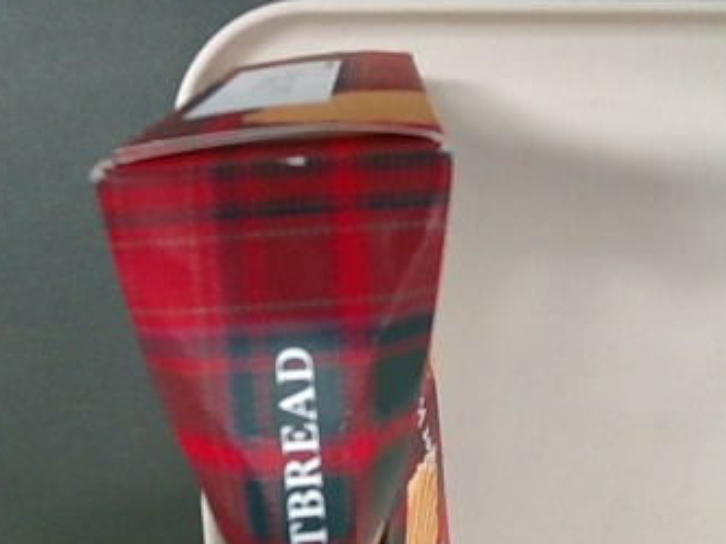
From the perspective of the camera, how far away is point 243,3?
21.8cm

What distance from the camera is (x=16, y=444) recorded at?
0.805 ft

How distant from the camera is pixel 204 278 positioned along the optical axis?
0.096m

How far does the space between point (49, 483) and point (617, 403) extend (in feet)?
0.553

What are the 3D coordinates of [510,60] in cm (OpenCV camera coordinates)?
(3.9, -5.6, 22.2)

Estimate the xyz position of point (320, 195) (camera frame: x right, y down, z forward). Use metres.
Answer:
(-0.005, -0.008, 0.094)

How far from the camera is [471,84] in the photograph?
8.78 inches

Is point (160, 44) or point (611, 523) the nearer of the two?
point (160, 44)

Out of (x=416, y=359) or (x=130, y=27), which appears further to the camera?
(x=130, y=27)

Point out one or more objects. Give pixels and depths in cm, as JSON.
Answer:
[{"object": "box", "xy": [285, 379], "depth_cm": 9.7}]

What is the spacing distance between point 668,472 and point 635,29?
0.133 m

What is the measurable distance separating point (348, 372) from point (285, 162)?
2.5 centimetres

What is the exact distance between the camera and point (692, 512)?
0.853ft

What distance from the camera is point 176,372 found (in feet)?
0.326

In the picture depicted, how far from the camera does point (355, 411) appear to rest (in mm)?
98

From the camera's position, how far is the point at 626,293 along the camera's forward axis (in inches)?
9.49

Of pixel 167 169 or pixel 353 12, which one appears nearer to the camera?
pixel 167 169

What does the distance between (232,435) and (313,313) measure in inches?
0.68
